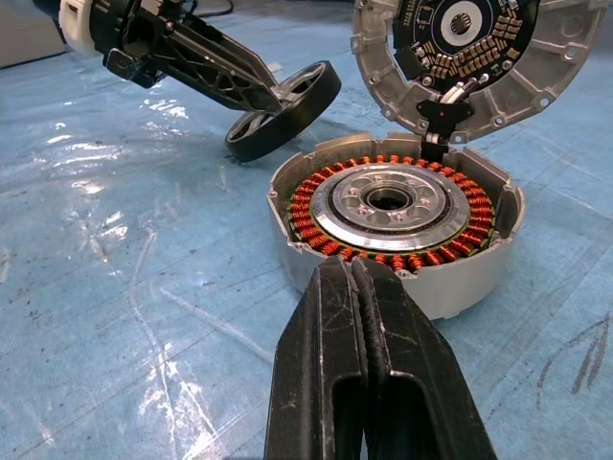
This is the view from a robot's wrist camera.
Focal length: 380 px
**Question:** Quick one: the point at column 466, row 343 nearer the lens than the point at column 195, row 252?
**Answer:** Yes

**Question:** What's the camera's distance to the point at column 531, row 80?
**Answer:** The z-distance from the camera to the point at column 531, row 80 is 14.3 cm.

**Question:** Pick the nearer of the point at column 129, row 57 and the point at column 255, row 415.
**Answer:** Measured from the camera, the closer of the point at column 129, row 57 and the point at column 255, row 415 is the point at column 255, row 415.

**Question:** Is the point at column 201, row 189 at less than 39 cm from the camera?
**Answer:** Yes

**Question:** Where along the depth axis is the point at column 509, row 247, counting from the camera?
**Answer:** The camera is separated from the point at column 509, row 247 by 12.5 cm.

